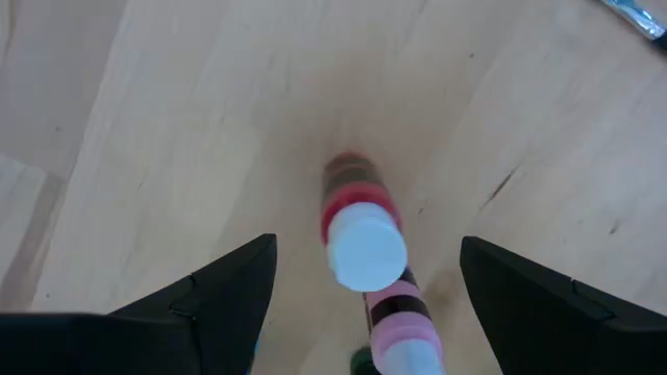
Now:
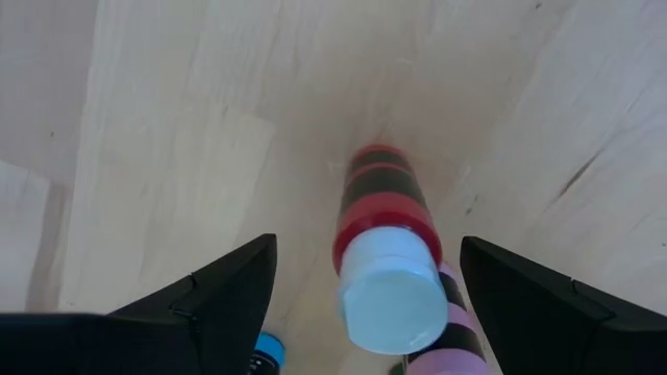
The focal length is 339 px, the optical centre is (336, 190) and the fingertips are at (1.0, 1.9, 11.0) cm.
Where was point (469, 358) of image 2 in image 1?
[421, 319]
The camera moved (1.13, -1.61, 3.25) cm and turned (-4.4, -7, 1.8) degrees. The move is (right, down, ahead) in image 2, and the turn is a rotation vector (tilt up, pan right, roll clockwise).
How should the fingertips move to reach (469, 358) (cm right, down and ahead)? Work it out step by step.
Same point in image 1: (421, 319)
Lens distortion: small
Without the rotation = (421, 319) rotated by (4.4, 7, -1.8) degrees = (468, 291)
Disparity in y = 291 - 358 = -67 px
Pixels from centre = 291 - 190 = 101 px
Depth = (focal length * move down - pixels from centre * move ahead) / disparity = (339 * (-1.61) - 101 * 3.25) / (-67) = (-545.79 - 328.25) / (-67) = -874.04 / (-67) = 13.0 cm
Right of the camera = (x - centre x) * depth / focal length = (469 - 336) * 13.0 / 339 = 5.1 cm
Down from the camera = (y - centre y) * depth / focal length = (358 - 190) * 13.0 / 339 = 6.4 cm
Offset = (right, down, depth) - fingertips = (5.1, 6.4, 13.0) - (1.0, 1.9, 11.0) = (4.1, 4.5, 2.0) cm
Between the fingers? no
